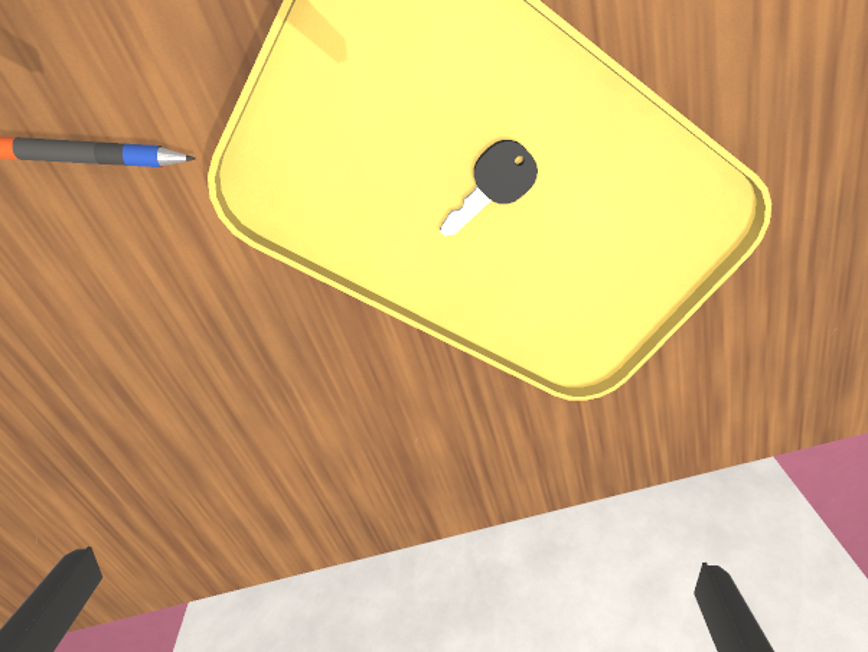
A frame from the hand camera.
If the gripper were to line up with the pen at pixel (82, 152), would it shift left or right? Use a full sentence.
From the hand's current position, the pen at pixel (82, 152) is to the left.

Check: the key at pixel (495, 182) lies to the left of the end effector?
No.

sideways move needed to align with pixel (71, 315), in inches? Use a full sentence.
The lateral offset of pixel (71, 315) from the gripper fingertips is 7 inches to the left.

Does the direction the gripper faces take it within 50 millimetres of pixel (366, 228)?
Yes.

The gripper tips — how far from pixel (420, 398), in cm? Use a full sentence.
Distance from the claw tips to pixel (420, 398) is estimated at 21 centimetres.

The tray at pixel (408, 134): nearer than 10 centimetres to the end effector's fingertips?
No.

